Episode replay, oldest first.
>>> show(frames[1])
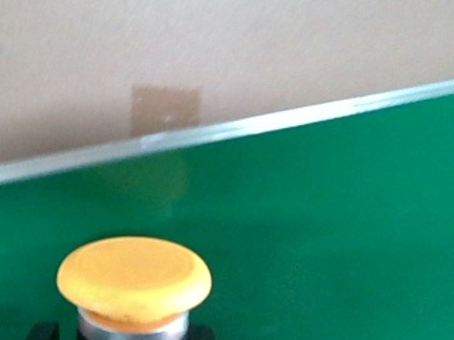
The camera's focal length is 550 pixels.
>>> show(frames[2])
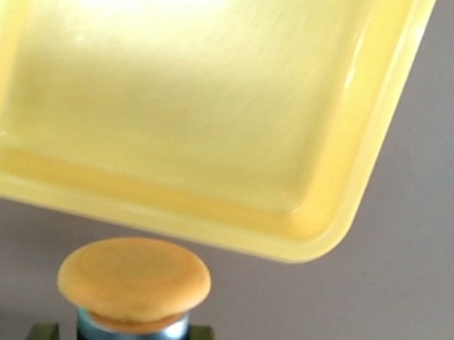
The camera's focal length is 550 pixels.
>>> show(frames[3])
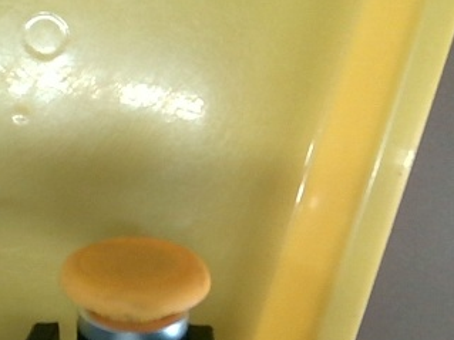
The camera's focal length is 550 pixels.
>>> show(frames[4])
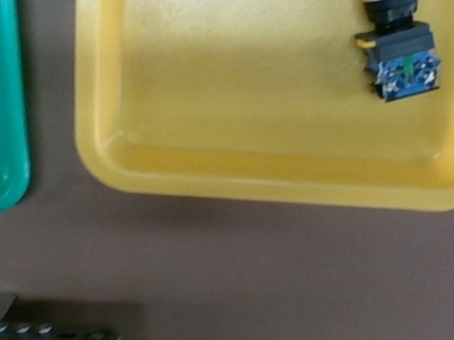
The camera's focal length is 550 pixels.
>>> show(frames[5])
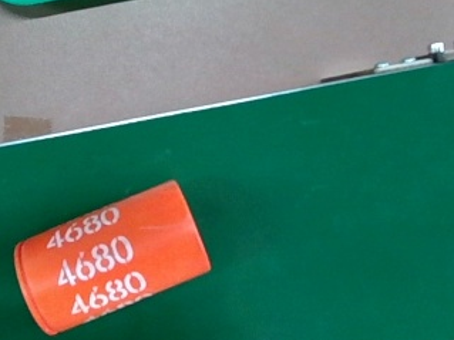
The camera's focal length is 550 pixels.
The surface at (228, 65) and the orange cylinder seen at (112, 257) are 17.0cm apart.
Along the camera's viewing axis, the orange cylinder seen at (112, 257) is 21.5cm out.
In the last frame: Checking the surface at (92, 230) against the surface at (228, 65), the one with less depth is the surface at (92, 230).
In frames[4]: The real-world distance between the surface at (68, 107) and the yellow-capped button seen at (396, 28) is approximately 20.9cm.
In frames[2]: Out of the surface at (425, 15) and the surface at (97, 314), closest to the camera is the surface at (97, 314).
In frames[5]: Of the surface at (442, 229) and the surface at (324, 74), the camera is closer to the surface at (442, 229).
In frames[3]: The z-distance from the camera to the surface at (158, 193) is 20.4cm.
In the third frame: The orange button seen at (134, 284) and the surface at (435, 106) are 14.8cm apart.
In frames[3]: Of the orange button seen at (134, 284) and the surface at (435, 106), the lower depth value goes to the orange button seen at (134, 284).
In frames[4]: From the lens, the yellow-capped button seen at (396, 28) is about 33.3cm away.
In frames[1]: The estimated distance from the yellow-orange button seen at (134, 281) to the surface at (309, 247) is 6.6cm.
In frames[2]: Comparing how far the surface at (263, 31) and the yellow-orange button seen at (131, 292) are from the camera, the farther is the surface at (263, 31).
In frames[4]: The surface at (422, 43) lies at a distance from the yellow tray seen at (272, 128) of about 10.2cm.
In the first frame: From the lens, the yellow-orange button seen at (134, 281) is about 13.4cm away.
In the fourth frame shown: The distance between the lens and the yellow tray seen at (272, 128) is 37.0cm.
